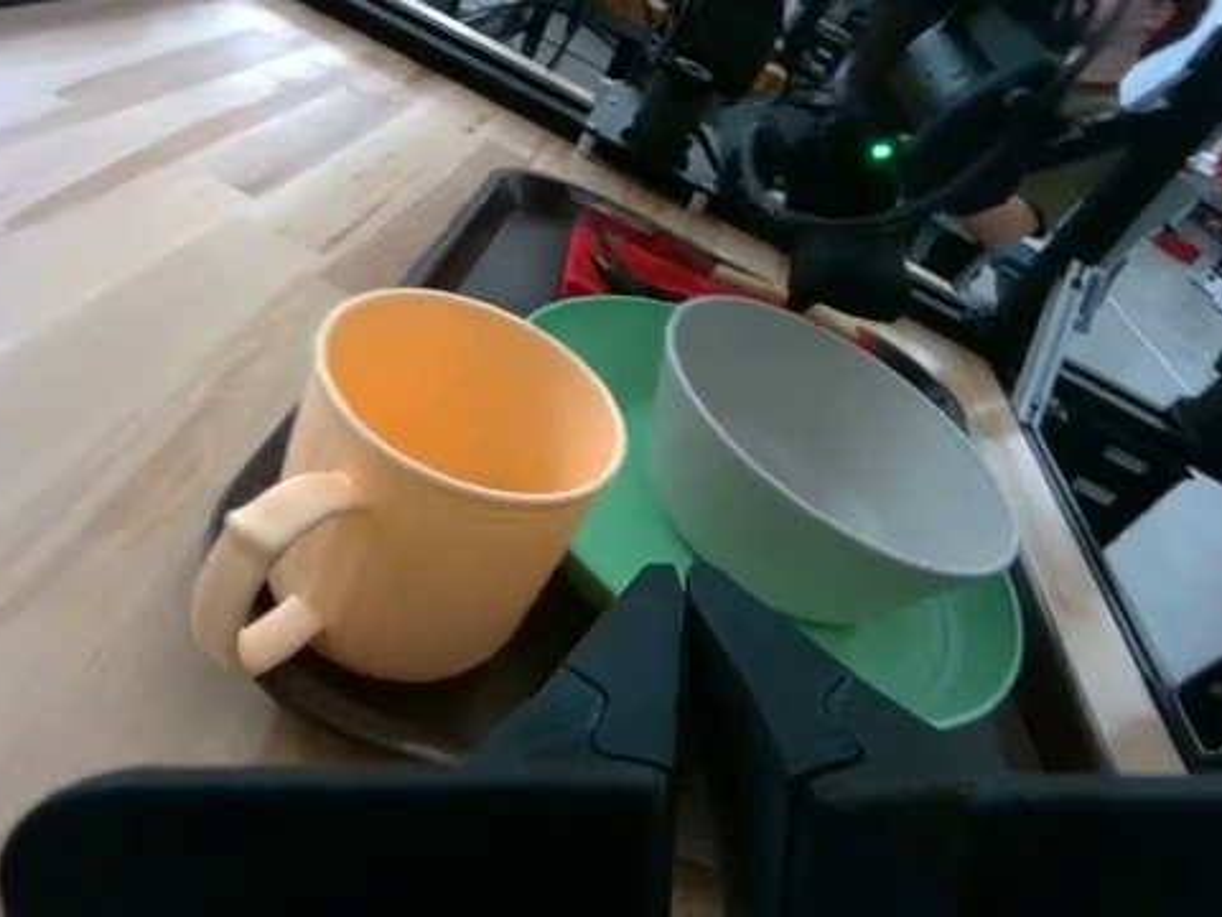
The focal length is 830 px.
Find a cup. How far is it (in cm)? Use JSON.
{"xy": [462, 436], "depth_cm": 28.2}
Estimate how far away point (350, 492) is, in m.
0.197
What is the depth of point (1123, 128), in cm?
65.0
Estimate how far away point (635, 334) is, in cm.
43.2
